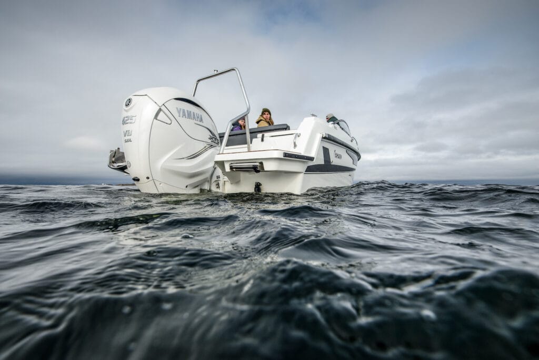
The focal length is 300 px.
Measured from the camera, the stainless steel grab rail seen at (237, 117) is 4.70 m away.
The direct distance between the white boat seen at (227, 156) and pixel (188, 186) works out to 0.93 m.
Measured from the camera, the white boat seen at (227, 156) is 4.65 m away.
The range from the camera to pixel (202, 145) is 5.23 m.
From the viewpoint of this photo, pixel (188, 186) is 5.03 m away.
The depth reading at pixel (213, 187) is 5.52 m.
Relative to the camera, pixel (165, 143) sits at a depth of 4.68 m.
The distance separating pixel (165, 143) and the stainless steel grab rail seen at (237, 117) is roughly 1.20 m.
